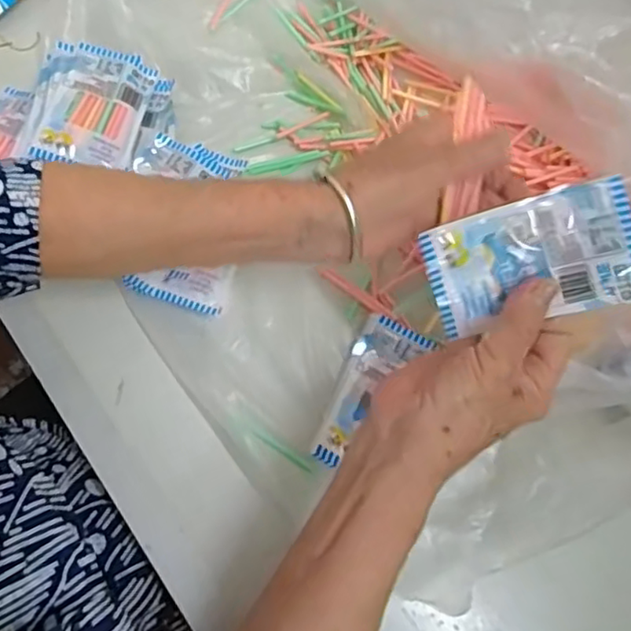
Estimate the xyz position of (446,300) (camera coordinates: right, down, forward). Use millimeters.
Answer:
(72, -10, 353)

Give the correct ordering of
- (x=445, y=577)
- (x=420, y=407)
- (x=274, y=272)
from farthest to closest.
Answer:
(x=274, y=272) → (x=445, y=577) → (x=420, y=407)

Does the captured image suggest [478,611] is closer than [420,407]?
No

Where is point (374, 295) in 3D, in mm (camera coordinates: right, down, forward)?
(41, -16, 453)

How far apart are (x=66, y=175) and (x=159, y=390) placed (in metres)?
0.163

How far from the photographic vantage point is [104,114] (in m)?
0.418

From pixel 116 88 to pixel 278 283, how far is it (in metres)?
0.188

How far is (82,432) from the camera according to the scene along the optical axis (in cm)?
40.2

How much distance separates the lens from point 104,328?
1.365 ft

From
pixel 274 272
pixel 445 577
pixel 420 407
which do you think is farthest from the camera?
pixel 274 272

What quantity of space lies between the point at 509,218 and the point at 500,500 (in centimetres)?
17.8

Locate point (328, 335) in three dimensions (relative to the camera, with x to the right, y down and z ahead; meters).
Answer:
(0.008, 0.012, 0.440)

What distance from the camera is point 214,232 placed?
335 millimetres

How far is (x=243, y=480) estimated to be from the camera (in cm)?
40.3

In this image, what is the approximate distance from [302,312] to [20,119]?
10.47 inches

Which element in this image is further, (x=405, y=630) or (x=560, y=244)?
(x=405, y=630)

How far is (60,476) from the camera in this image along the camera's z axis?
422mm

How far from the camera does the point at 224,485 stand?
401 mm

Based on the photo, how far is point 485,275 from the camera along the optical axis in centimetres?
35.1

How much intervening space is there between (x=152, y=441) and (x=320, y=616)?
16.0 cm

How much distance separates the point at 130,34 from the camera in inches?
18.73

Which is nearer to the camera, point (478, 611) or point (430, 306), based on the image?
point (478, 611)

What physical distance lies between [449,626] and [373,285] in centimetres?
21.4
